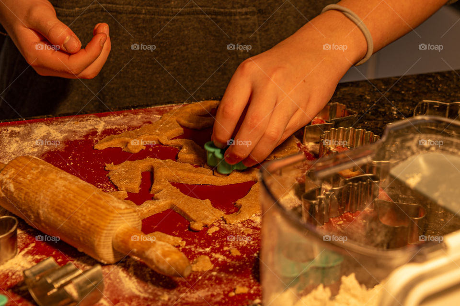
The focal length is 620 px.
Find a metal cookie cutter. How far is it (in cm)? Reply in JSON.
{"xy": [339, 198], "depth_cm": 70.5}
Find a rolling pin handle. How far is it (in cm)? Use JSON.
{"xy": [151, 252], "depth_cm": 60.2}
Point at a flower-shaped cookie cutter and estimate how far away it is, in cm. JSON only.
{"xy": [344, 139], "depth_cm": 85.5}
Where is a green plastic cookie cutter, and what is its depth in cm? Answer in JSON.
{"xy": [220, 160], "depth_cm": 78.2}
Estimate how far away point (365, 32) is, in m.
0.84
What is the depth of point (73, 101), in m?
1.08
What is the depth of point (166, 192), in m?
0.75
